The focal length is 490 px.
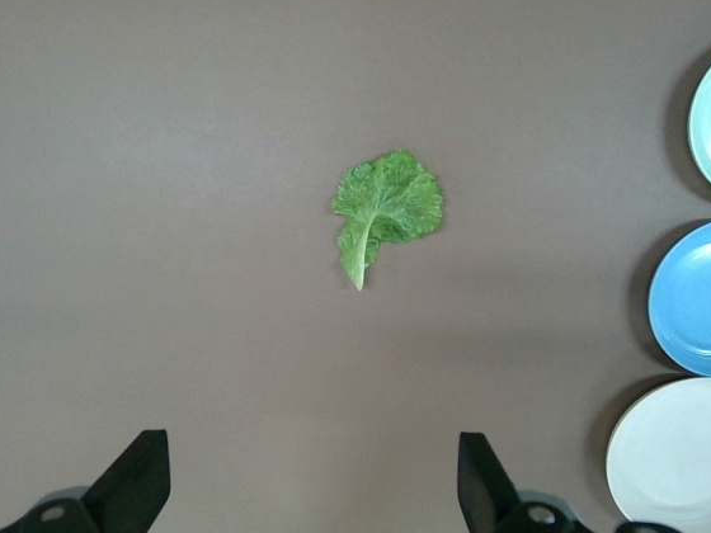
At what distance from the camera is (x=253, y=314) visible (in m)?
0.635

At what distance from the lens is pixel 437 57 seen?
1.934ft

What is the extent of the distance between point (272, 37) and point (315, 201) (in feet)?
0.659

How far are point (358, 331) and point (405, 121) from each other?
269mm

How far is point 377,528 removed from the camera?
0.674m

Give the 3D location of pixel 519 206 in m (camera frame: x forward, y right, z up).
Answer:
(0.612, 0.203, 0.074)

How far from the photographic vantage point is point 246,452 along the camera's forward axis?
661 mm

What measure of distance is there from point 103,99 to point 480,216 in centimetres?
48.9

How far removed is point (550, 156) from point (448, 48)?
0.178 m

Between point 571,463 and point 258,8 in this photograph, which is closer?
point 258,8

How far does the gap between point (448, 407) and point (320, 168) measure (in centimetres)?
35.2

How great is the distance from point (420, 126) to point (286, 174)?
6.87 inches

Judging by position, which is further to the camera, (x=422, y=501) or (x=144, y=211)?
(x=422, y=501)

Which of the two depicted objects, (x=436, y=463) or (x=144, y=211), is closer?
(x=144, y=211)

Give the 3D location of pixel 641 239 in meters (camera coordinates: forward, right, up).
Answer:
(0.615, 0.355, 0.034)

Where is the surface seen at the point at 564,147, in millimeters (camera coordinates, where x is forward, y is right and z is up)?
(602, 253, 144)

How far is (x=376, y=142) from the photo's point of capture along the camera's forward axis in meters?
0.604

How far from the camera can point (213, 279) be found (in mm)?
630

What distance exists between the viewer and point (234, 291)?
0.632 m

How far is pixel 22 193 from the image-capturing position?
61.8 cm

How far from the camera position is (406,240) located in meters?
0.612
